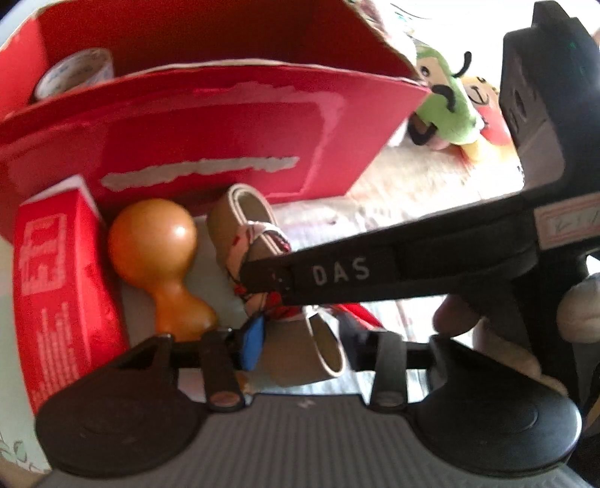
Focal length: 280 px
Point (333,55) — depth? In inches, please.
around 8.2 inches
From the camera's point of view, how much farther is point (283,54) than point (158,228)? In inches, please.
around 5.1 inches
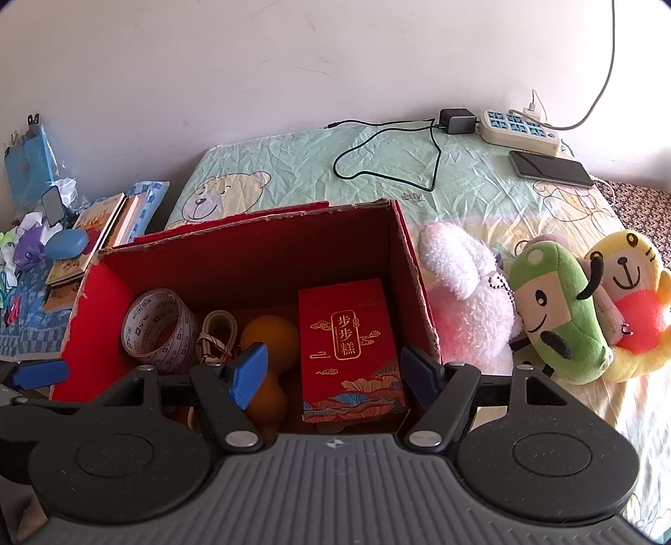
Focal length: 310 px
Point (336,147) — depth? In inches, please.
around 21.3 inches
